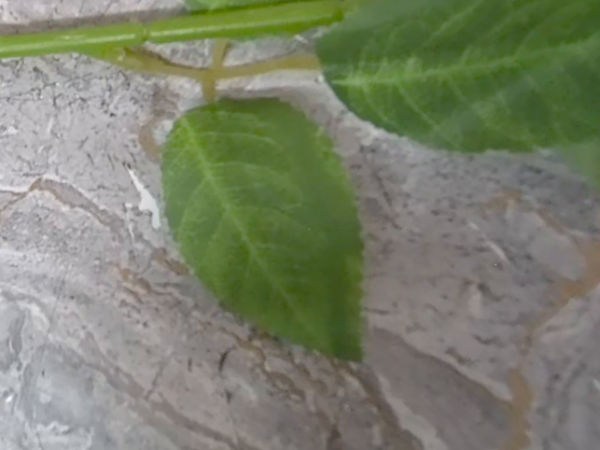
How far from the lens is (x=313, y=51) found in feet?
0.45

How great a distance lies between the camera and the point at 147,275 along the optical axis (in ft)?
0.44

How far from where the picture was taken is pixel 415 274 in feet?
0.44

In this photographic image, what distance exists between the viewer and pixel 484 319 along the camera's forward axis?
13.5cm

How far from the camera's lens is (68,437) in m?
0.13

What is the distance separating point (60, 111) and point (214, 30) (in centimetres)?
4.0

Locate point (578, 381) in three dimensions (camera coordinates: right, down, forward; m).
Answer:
(0.043, 0.024, 0.134)

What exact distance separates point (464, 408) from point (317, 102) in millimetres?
58

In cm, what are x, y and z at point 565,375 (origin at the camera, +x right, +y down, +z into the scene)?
(4.1, 2.3, 13.4)

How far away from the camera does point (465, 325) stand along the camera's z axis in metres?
0.14

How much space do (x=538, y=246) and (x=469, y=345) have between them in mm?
20

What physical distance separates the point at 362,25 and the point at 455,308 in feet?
0.17

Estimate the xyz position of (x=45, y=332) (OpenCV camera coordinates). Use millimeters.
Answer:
(-56, 24, 135)

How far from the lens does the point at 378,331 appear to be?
0.442ft

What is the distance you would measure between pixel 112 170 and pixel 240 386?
5.0cm

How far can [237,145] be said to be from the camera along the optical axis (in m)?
0.13

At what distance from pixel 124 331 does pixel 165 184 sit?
3.3cm

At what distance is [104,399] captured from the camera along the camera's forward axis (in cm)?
13.4
